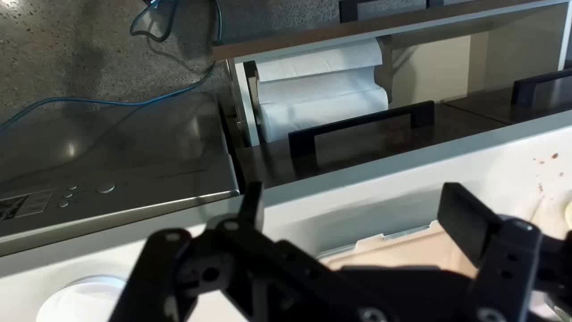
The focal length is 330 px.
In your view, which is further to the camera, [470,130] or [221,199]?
[470,130]

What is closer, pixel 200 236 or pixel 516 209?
pixel 200 236

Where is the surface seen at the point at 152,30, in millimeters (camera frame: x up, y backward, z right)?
(360, -894, -371)

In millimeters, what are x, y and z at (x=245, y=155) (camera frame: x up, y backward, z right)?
(9, -485, -63)

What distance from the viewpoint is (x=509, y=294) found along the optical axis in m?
0.076

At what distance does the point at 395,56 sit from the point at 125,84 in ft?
2.401

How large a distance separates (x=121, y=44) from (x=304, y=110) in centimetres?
62.2

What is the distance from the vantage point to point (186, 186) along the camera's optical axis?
372mm

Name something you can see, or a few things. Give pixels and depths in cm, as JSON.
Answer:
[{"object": "open drawer", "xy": [321, 85], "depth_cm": 59.6}]

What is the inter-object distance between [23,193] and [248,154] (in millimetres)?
283

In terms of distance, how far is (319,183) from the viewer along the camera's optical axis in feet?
1.158

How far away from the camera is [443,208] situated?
0.514 ft

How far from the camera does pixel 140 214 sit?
342 mm

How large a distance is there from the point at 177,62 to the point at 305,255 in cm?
95.4

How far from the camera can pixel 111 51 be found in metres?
0.893

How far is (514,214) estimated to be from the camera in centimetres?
42.3

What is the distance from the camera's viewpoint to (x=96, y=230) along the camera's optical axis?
33.4 centimetres

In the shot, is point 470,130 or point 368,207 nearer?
point 368,207
